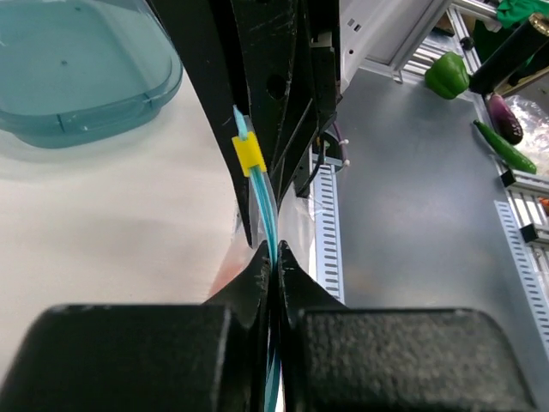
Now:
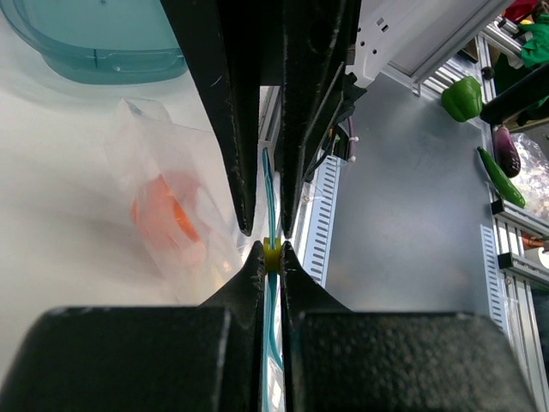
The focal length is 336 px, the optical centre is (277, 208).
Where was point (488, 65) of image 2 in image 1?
[466, 35]
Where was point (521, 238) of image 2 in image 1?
[540, 205]
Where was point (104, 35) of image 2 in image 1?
[70, 95]
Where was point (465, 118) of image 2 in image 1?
[454, 95]
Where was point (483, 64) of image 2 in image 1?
[460, 36]
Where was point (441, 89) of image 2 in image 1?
[423, 71]
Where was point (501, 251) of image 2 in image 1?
[522, 224]
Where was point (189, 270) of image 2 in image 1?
hidden
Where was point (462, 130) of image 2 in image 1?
[454, 106]
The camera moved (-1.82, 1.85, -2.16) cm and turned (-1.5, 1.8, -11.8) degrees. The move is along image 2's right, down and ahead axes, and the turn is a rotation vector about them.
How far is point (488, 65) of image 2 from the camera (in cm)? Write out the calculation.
In image 1: (466, 35)
Lens distortion: small
Corrected for the turn = (466, 35) rotated by (1.5, -1.8, 11.8) degrees = (486, 68)
Parallax in y = 68 - 65 = 3 px, too small to triangulate
Estimated depth ~ 97.7 cm
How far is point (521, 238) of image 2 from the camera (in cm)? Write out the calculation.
In image 1: (540, 205)
Lens distortion: small
Corrected for the turn = (540, 205) rotated by (1.5, -1.8, 11.8) degrees = (519, 248)
Parallax in y = 248 - 238 = 10 px
Pixels from centre = 248 - 208 = 40 px
Depth = (focal length * move down - pixels from centre * move ahead) / parallax = (336 * 1.85 - 40 * (-2.16)) / 10 = (621.6 - (-86.4)) / 10 = 708 / 10 = 70.8 cm
